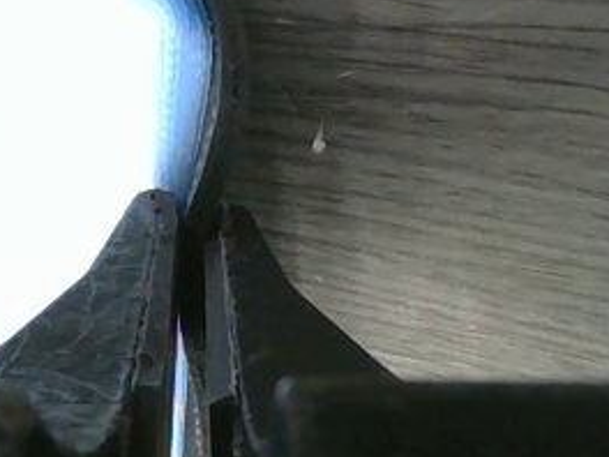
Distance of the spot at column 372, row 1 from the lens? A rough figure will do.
13 cm.
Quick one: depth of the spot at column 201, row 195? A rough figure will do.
14 cm.
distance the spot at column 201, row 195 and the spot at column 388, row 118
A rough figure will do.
3 cm.
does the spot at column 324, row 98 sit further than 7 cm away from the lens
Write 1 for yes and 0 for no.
1
